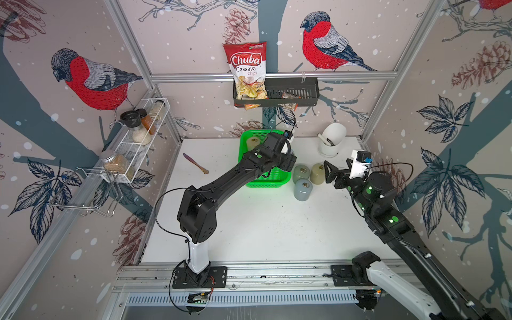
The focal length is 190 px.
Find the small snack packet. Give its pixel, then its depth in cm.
(287, 95), 92.5 cm
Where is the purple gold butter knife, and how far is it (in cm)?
(188, 158), 113.0 cm
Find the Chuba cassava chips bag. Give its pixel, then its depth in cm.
(248, 75), 85.1 cm
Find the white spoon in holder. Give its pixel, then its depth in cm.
(327, 142), 106.5 cm
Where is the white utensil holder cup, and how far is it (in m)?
(336, 132), 1.077 m
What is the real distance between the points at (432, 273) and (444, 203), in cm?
44.0
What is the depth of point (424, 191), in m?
0.820
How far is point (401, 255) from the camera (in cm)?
48.2
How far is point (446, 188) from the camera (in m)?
0.720
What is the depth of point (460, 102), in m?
0.662
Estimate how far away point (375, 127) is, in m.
1.169
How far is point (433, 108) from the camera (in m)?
0.763
